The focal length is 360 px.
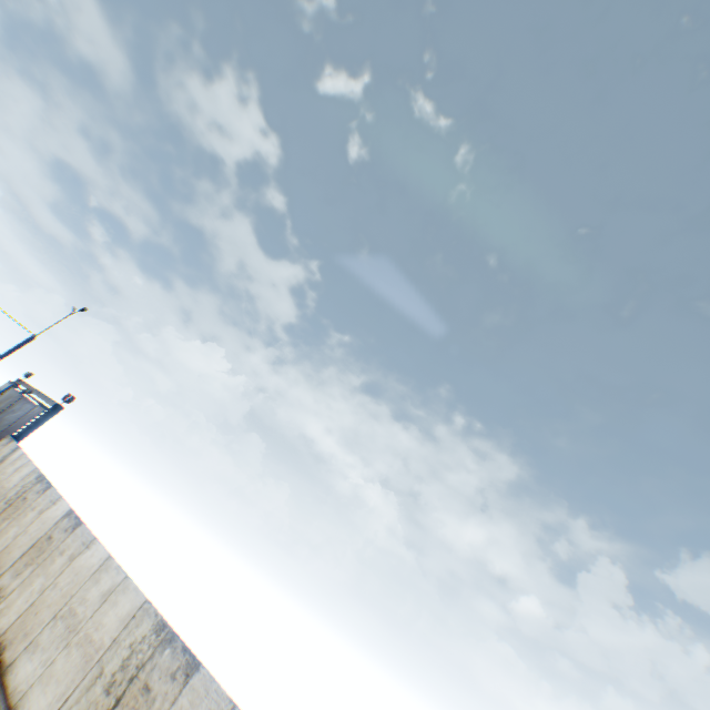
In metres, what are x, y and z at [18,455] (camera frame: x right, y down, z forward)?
(-16.02, 4.78, 16.89)

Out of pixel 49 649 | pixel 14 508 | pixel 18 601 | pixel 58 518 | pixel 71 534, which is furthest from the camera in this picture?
pixel 14 508

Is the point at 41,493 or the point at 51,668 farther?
the point at 41,493

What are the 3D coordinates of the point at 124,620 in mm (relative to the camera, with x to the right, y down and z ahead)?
(-5471, 6315, 8438)

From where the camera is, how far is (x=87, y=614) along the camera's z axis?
8.94 meters

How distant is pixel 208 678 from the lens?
6.89 meters

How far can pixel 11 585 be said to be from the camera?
10.6 m

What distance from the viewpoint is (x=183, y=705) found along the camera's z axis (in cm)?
670

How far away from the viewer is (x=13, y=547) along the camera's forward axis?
11.9 m

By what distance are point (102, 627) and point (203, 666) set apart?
3.31m

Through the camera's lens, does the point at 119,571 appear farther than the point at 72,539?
No

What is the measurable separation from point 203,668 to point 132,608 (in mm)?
2852

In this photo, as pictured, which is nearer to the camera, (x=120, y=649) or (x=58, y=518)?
(x=120, y=649)

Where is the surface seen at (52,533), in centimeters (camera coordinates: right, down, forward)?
(-1001, 590, 1176)

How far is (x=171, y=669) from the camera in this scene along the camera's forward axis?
7.25m

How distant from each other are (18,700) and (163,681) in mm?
3878

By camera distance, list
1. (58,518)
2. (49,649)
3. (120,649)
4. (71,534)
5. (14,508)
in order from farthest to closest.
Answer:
(14,508) > (58,518) > (71,534) > (49,649) > (120,649)

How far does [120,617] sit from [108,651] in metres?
0.66

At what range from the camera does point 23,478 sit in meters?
15.1

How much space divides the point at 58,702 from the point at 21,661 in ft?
6.69

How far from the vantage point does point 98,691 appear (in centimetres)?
742

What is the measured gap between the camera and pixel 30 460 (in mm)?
16047

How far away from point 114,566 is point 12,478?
9.98 m
